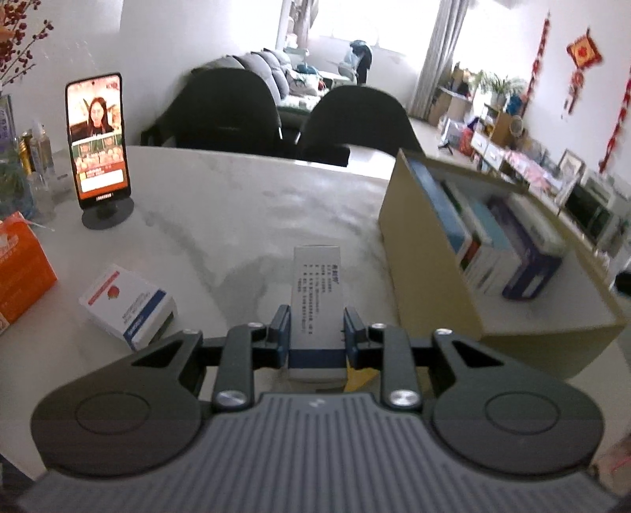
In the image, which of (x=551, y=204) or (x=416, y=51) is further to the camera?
(x=416, y=51)

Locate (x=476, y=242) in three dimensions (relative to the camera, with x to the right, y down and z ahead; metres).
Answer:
(0.173, -0.004, 0.286)

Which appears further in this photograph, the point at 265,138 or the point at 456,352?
the point at 265,138

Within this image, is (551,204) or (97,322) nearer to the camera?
(97,322)

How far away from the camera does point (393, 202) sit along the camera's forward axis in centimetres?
36.3

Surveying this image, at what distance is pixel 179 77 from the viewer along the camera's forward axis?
39.50 inches

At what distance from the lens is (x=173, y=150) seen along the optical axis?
19.51 inches

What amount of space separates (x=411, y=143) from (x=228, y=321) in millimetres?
1034

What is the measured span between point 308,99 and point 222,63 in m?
1.279

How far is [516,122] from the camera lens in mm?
2448

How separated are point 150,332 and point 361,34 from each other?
475.5 cm

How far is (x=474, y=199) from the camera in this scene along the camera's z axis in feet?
1.175

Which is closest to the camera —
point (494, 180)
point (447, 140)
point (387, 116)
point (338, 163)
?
point (494, 180)

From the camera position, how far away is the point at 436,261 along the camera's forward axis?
0.743 feet

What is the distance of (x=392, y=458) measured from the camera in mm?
42

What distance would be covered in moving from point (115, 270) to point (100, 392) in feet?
0.739

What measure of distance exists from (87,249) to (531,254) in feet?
1.791

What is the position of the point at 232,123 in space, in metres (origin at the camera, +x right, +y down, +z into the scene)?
(-0.325, -0.472, 1.031)

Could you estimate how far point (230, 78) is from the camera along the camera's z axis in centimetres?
94.0

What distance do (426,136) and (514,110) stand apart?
4.212 ft

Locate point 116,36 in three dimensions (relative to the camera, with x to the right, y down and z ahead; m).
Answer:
(-0.565, -0.589, 0.513)

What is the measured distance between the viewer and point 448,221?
0.252 m

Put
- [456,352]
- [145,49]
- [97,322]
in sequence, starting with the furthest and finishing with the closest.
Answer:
[145,49]
[97,322]
[456,352]
